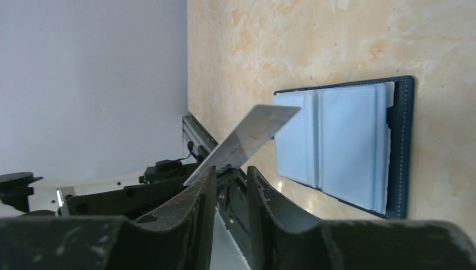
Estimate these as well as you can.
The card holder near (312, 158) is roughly 10.0 centimeters across.
